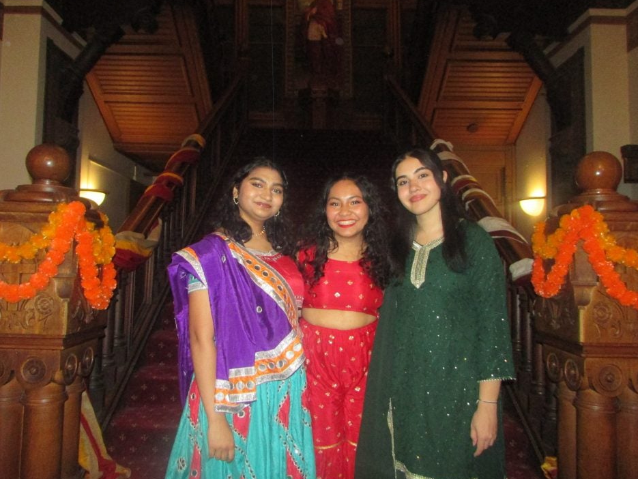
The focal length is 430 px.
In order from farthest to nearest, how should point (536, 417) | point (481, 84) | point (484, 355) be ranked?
point (481, 84) → point (536, 417) → point (484, 355)

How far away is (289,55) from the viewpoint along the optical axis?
748 cm

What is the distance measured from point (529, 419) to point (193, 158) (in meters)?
2.76

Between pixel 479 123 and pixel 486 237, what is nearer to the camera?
pixel 486 237

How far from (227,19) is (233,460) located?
7.89 m

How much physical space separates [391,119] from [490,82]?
151 centimetres

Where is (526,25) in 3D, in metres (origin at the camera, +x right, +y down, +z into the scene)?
(2.06, -2.13, 4.16)

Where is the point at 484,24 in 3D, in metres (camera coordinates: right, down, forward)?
(1.63, -2.12, 4.14)

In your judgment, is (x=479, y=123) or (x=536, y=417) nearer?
(x=536, y=417)

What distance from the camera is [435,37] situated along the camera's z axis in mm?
4822

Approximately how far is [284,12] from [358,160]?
4.13 m

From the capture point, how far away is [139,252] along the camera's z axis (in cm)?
212

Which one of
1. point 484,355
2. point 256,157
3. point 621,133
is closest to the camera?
point 484,355

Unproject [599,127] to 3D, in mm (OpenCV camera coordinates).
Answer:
(2517, -1002, 3762)

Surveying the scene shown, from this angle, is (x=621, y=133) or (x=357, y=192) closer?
(x=357, y=192)

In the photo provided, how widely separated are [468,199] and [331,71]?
16.8 ft

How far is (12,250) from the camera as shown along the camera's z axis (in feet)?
4.36

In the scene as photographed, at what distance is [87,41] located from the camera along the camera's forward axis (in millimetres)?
4381

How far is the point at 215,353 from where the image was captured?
1.29 m

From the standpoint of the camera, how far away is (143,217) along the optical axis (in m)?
2.43

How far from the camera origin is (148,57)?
5.16m

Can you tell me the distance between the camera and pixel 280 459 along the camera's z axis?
1352 millimetres

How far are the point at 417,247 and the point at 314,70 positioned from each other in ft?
20.6
